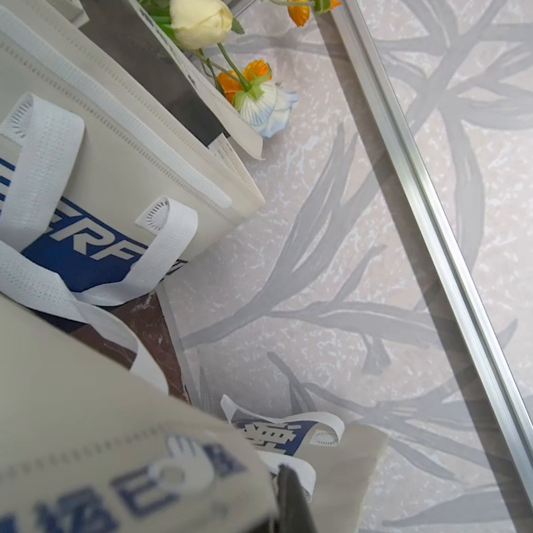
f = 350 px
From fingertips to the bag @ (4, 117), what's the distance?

roughly 205 millimetres

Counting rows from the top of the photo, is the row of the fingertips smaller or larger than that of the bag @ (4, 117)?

larger

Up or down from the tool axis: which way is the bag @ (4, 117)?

up

